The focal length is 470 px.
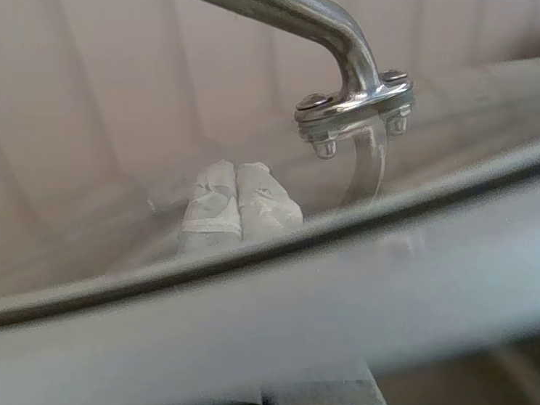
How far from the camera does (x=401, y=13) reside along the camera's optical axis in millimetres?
449

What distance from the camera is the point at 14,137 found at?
327 millimetres

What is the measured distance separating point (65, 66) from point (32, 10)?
0.137 feet

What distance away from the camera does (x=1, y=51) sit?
29.5 centimetres

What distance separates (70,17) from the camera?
1.014ft

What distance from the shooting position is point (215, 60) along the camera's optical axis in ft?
1.239

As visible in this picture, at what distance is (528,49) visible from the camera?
1.816 feet

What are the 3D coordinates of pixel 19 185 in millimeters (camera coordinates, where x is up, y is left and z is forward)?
(14, 195, 345)

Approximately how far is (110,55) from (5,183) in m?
0.128

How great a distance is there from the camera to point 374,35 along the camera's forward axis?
17.58 inches

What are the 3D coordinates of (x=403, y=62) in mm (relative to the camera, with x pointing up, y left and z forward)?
(133, -124, 477)

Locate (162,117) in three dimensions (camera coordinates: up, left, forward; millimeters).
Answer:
(69, 88, 379)

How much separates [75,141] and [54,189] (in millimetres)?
45

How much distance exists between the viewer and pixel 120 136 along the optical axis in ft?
1.213

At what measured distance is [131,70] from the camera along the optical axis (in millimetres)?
350
